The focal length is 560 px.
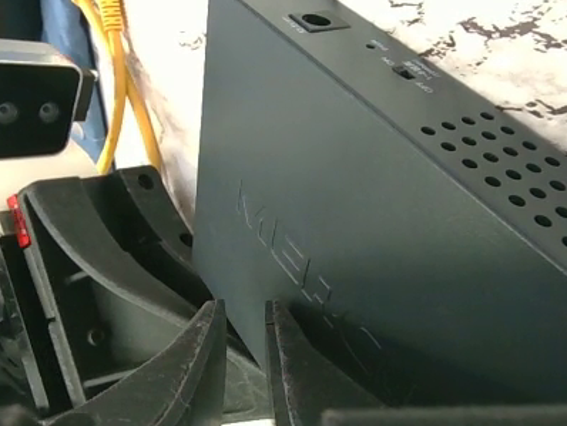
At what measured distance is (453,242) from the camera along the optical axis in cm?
9.0

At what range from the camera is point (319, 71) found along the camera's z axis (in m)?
0.109

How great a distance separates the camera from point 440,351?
9.8 cm

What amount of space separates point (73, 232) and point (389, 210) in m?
0.129

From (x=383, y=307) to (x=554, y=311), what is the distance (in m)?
0.037

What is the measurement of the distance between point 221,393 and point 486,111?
0.267 feet

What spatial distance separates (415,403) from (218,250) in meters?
0.087

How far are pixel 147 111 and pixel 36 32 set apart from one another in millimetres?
185

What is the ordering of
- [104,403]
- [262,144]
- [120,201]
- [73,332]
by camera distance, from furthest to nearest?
1. [120,201]
2. [73,332]
3. [262,144]
4. [104,403]

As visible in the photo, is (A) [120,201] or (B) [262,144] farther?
(A) [120,201]

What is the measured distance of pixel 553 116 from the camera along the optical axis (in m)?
0.098

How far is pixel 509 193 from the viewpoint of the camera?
8.5 centimetres

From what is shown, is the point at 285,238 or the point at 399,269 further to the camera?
the point at 285,238

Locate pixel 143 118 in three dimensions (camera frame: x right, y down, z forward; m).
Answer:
(-0.069, -0.046, 0.274)

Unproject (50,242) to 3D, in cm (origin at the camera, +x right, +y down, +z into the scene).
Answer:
(-8.4, 1.1, 19.8)

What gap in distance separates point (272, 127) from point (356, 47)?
26mm

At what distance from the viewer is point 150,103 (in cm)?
26.8

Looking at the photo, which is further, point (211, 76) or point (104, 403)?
point (211, 76)

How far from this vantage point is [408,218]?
3.84 inches

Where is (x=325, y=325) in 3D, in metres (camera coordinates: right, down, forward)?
(0.010, 0.026, 0.130)

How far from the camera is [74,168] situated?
23.9 cm

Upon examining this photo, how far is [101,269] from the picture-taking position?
184 millimetres

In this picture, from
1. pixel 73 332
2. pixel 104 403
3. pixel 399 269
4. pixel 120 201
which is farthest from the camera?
pixel 120 201
